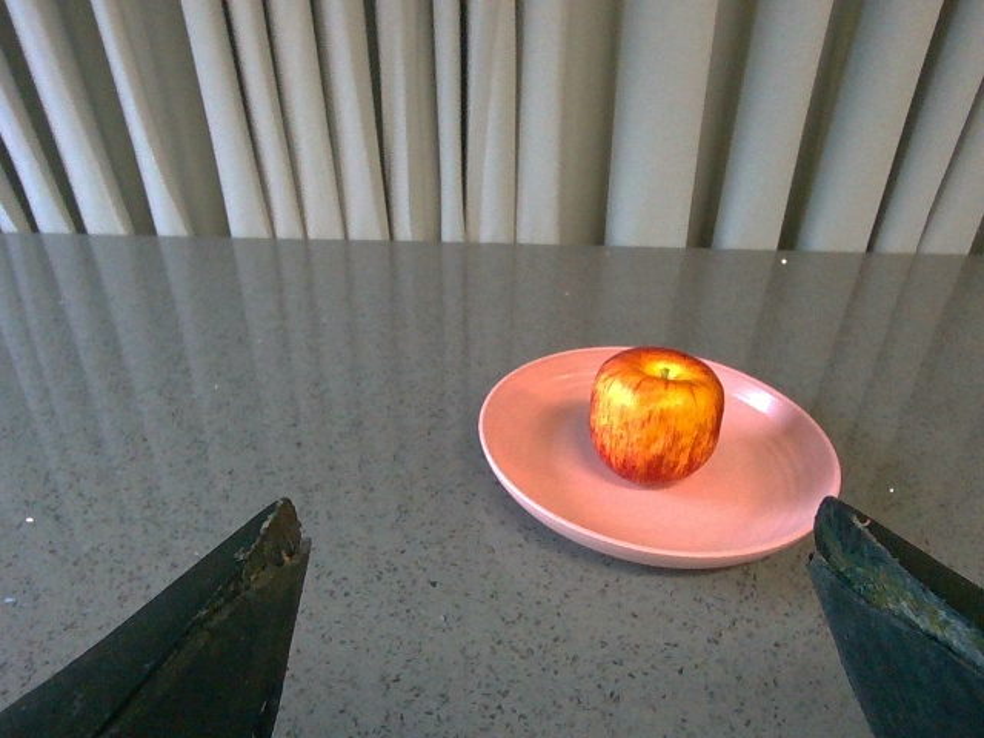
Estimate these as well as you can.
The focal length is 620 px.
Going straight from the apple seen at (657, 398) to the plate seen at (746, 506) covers 81 mm.
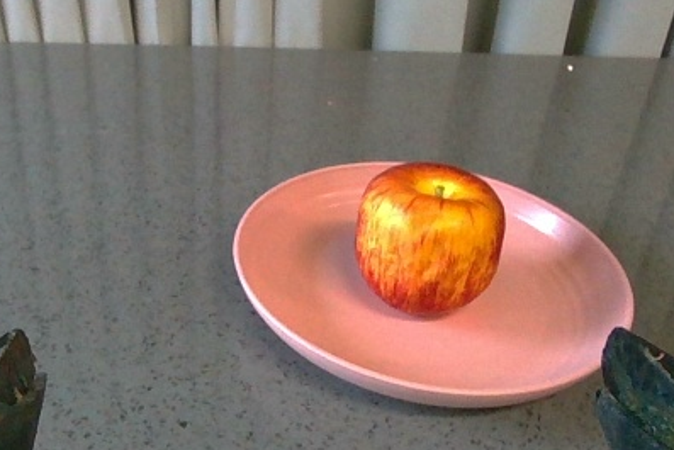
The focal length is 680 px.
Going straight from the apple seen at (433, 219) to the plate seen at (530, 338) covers 80 mm.
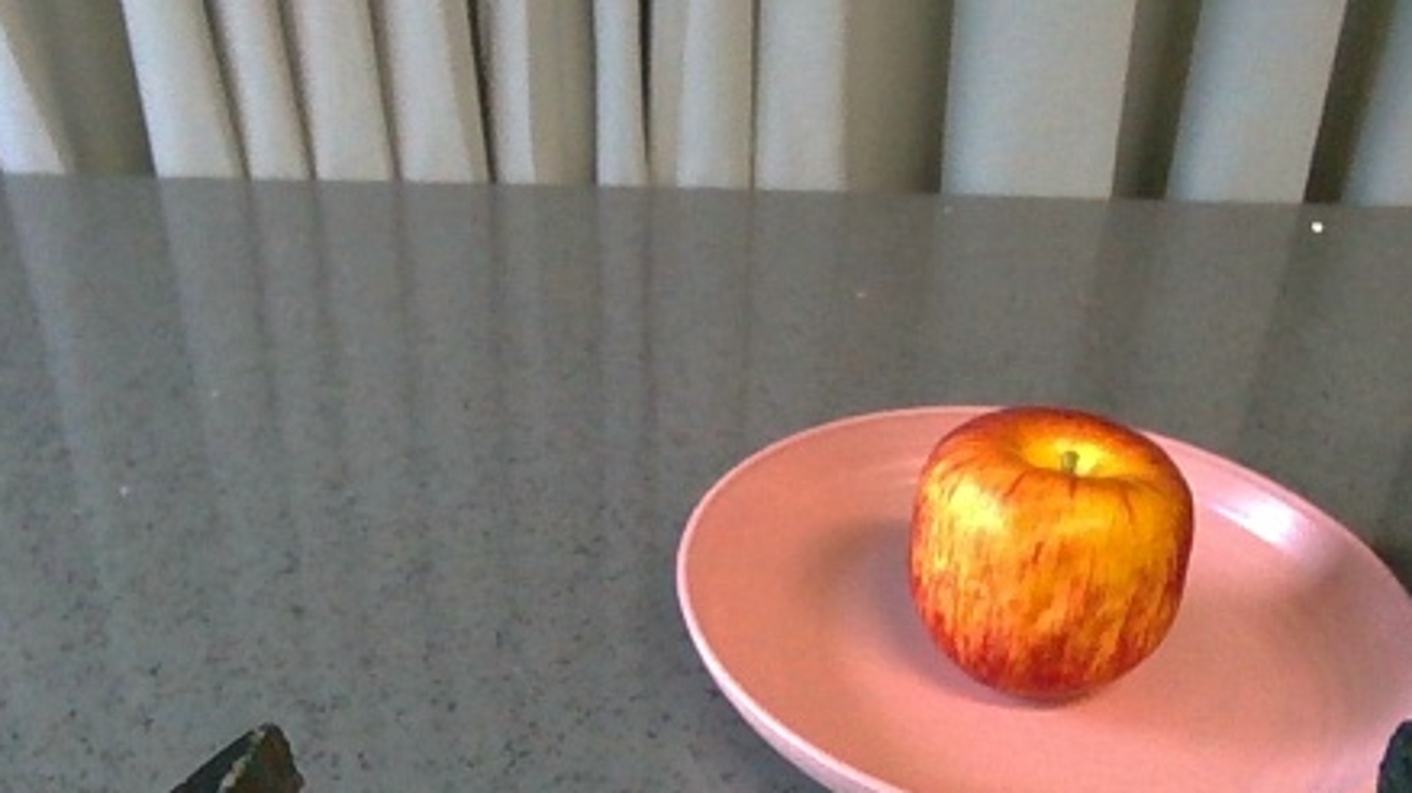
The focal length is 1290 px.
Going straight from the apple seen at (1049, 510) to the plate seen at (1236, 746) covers 81 mm.
